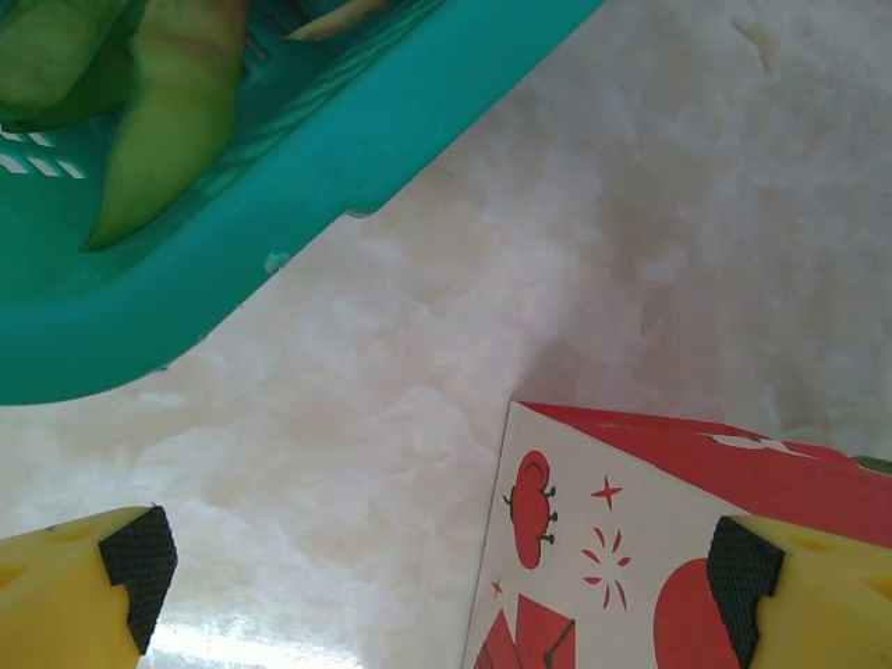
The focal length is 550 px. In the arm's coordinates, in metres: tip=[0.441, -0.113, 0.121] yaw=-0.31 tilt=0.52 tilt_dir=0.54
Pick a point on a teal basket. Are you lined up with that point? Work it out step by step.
Teal basket: at (344, 117)
Spot straight below the gripper: (334, 416)
Gap right in the picture ~ -0.017 m
Gap up in the picture ~ 0.068 m
Picture right, in the arm's axes = (cos(yaw), sin(yaw)) = (cos(-0.31), sin(-0.31)) = (0.952, -0.305)
Picture up, in the arm's axes = (-sin(yaw), cos(yaw)) = (0.305, 0.952)
Move = gap right * picture right + gap up * picture up = -0.017 * (0.952, -0.305) + 0.068 * (0.305, 0.952) = (0.005, 0.070) m
New position = tip + move = (0.441, -0.113) + (0.005, 0.070) = (0.446, -0.043) m
Length of the move = sqrt(0.005**2 + 0.070**2) = 0.070 m
Lined up (within 0.02 m)? 0.070 >= 0.02, so no
